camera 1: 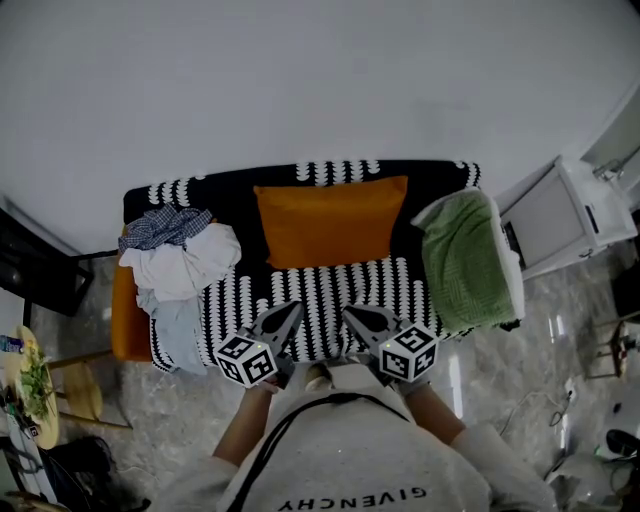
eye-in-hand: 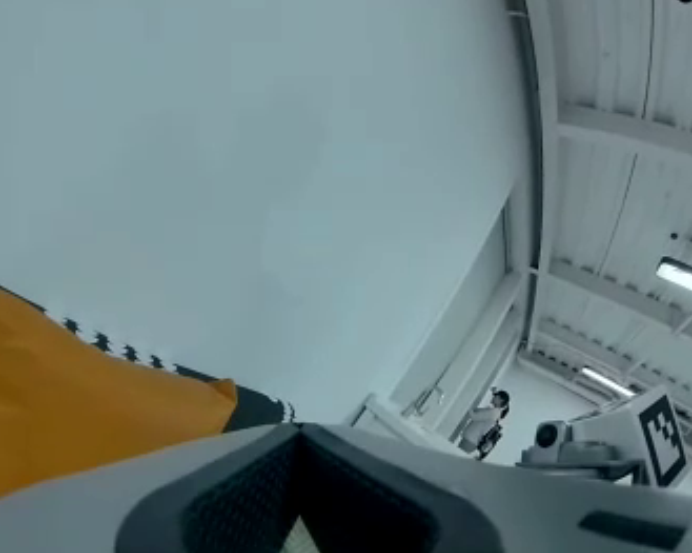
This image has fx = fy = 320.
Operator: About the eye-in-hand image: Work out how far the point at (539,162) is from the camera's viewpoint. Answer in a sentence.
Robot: It's about 2.25 m away.
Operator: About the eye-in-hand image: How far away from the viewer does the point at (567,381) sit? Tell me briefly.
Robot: Somewhere near 4.77 m.
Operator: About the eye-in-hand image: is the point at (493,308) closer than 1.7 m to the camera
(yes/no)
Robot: No.
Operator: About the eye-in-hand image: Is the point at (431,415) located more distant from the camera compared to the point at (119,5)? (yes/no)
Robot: Yes.
